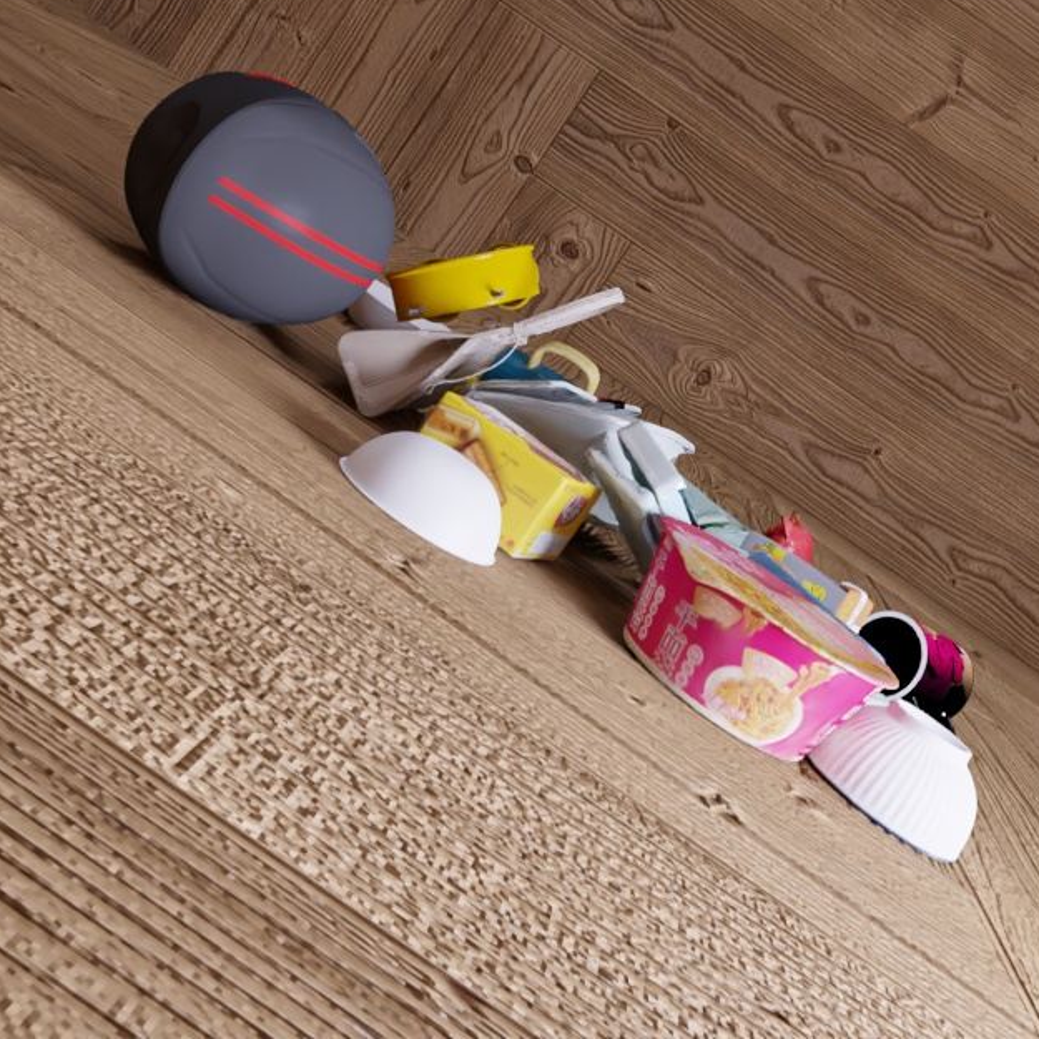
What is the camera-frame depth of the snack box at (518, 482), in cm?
100.0
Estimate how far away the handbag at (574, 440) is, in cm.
117.1
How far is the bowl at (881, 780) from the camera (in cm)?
97.5
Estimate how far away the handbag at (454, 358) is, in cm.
114.6
